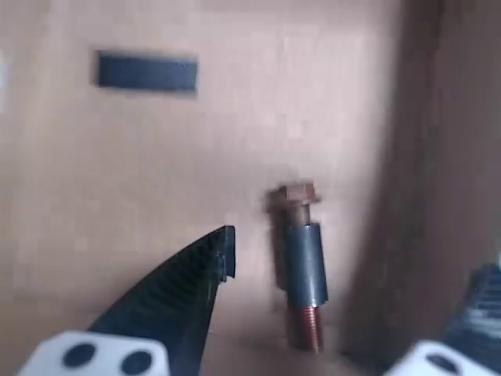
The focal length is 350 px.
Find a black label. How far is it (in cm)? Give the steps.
Position in the image: (145, 70)
Edge pixels: (95, 67), (197, 76)
Size in the image = √((197 - 95)² + (76 - 67)²) = 102 px
True size ≈ 5.0 cm
Depth = focal length × true size / size in the image = 350 × 5.0 / 102 = 17.2 cm
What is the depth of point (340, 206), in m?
0.170
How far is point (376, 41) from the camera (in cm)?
17.0
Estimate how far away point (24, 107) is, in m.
0.169
